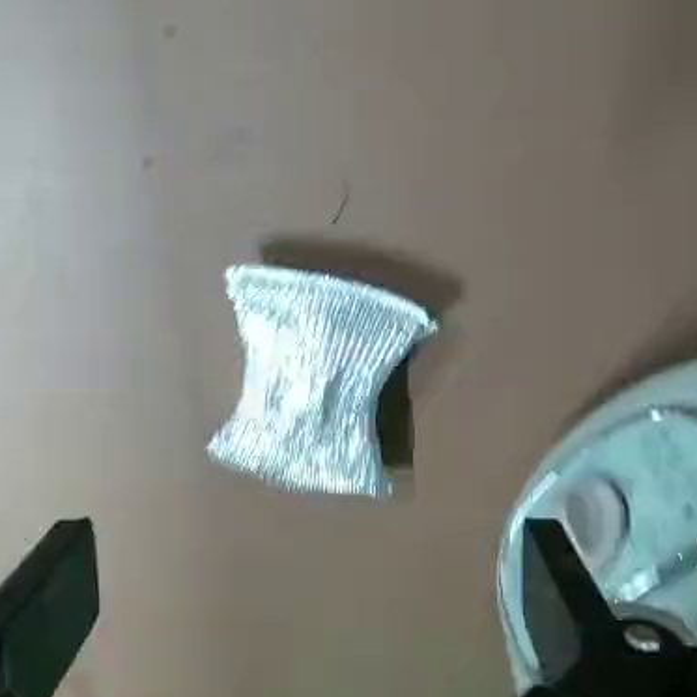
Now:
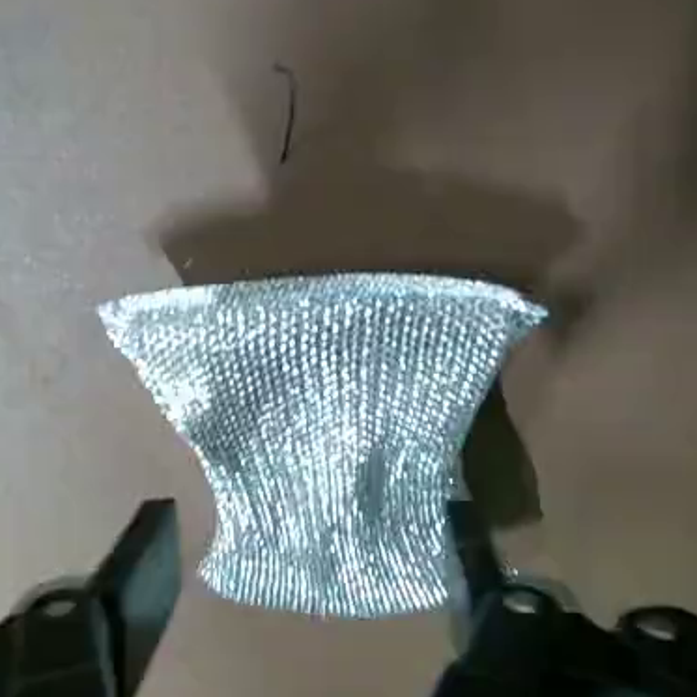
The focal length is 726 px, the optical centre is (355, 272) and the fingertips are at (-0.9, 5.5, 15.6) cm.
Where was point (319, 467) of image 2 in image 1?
[306, 385]
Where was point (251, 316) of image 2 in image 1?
[300, 293]
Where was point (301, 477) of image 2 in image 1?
[295, 388]
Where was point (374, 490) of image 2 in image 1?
[330, 400]
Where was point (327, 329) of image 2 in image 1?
[329, 306]
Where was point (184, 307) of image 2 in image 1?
[267, 277]
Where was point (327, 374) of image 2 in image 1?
[323, 330]
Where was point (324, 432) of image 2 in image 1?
[313, 362]
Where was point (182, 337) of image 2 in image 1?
[260, 293]
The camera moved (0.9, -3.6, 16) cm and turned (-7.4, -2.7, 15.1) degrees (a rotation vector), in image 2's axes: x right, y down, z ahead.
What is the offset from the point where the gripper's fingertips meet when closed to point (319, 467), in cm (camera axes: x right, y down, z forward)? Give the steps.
Same point in image 1: (306, 385)
Lens distortion: small
With the camera's turn undone = (306, 385) rotated by (7.4, 2.7, -15.1) degrees = (359, 296)
Disparity in y = 296 − 467 = -171 px
Pixels from centre = 296 − 272 = 24 px
Depth = (focal length × move down − pixels from centre × move ahead) ÷ disparity = (726 × (-3.6) − 24 × 16) ÷ (-171) = (-2613.6 − 384) ÷ (-171) = -2997.6 ÷ (-171) = 17.5 cm
Right of the camera = (x − centre x) × depth ÷ focal length = (319 − 355) × 17.5 ÷ 726 = -0.9 cm
Down from the camera = (y − centre y) × depth ÷ focal length = (467 − 272) × 17.5 ÷ 726 = 4.7 cm
From the fingertips = (right, down, depth) − fingertips = (-0.9, 4.7, 17.5) − (-0.9, 5.5, 15.6) = (0.0, -0.8, 1.9) cm
Would closing now pinch that exact spot? no
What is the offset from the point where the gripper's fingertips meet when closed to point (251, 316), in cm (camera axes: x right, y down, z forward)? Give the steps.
Same point in image 1: (300, 293)
Lens distortion: small
With the camera's turn undone = (300, 293) rotated by (7.4, 2.7, -15.1) degrees = (329, 209)
Disparity in y = 209 − 316 = -107 px
Pixels from centre = 209 − 272 = -63 px
Depth = (focal length × move down − pixels from centre × move ahead) ÷ disparity = (726 × (-3.6) − (-63) × 16) ÷ (-107) = (-2613.6 − (-1008)) ÷ (-107) = -1605.6 ÷ (-107) = 15.0 cm
Right of the camera = (x − centre x) × depth ÷ focal length = (251 − 355) × 15.0 ÷ 726 = -2.1 cm
Down from the camera = (y − centre y) × depth ÷ focal length = (316 − 272) × 15.0 ÷ 726 = 0.9 cm
From the fingertips = (right, down, depth) − fingertips = (-2.1, 0.9, 15.0) − (-0.9, 5.5, 15.6) = (-1.2, -4.6, -0.6) cm
Would closing now pinch that exact spot? no
